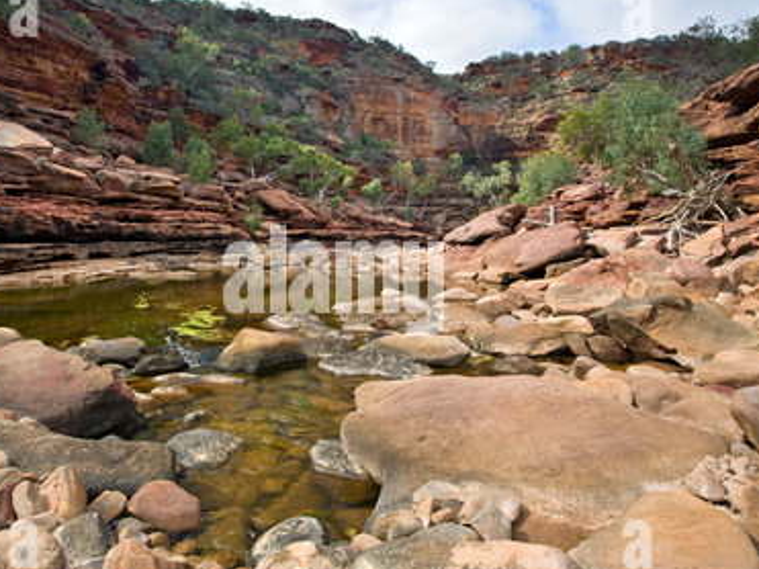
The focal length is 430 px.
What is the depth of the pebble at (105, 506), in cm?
239.3
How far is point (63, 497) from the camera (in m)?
2.279
